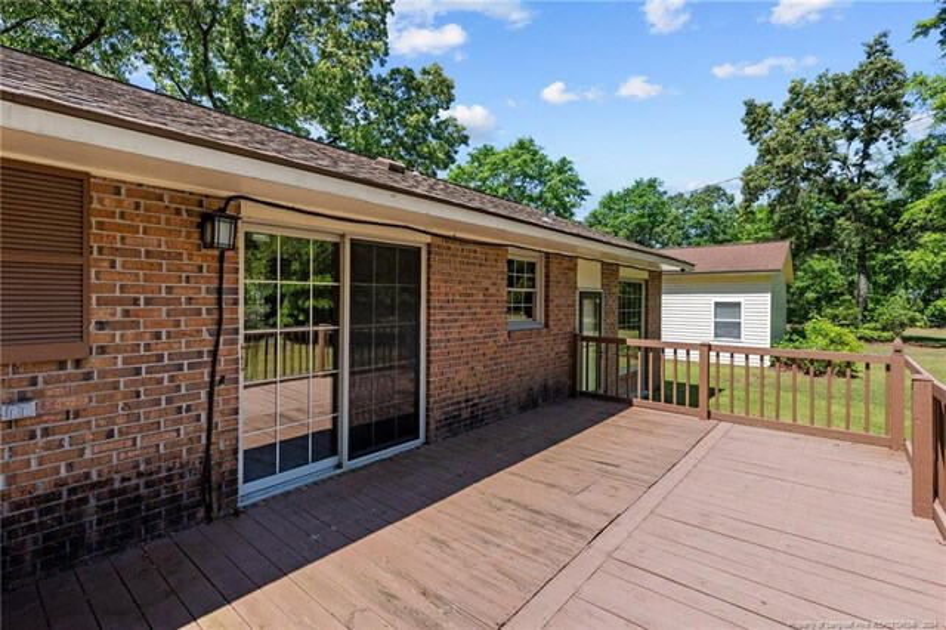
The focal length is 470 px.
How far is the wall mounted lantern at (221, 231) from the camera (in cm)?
339.6
